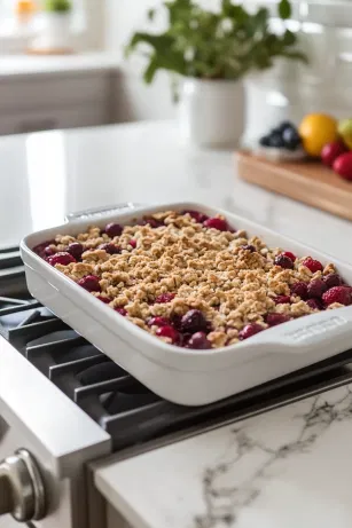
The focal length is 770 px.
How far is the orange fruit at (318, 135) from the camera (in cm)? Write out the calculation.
Edge pixels: (318, 112), (318, 157)
Physical span ≈ 9.0 cm
Apparent span = 157 − 112 = 45 px
Distance from the camera = focal length × physical span ÷ apparent span = 770 × 9.0 ÷ 45 = 154.0 cm
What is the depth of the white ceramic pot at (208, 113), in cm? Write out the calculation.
Edge pixels: (212, 80), (212, 148)
Physical span ≈ 15.3 cm
Apparent span = 148 − 80 = 68 px
Distance from the camera = focal length × physical span ÷ apparent span = 770 × 15.3 ÷ 68 = 173.2 cm
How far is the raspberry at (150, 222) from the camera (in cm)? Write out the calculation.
Edge pixels: (141, 219), (163, 225)
Physical span ≈ 3.1 cm
Apparent span = √((163 − 141)² + (225 − 219)²) = 23 px
Distance from the camera = focal length × physical span ÷ apparent span = 770 × 3.1 ÷ 23 = 103.8 cm
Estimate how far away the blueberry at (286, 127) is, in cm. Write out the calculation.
Edge pixels: (277, 126), (295, 126)
Physical span ≈ 3.6 cm
Apparent span = 295 − 277 = 18 px
Distance from the camera = focal length × physical span ÷ apparent span = 770 × 3.6 ÷ 18 = 154.0 cm
